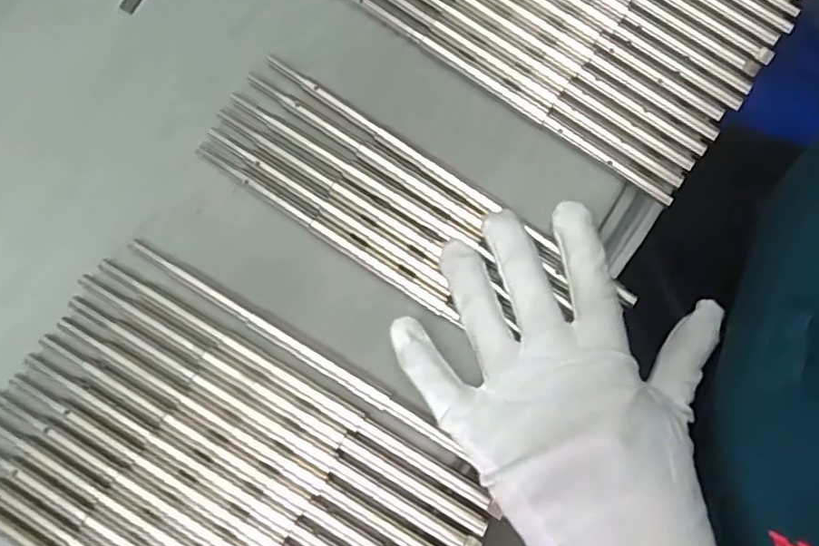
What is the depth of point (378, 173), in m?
0.30
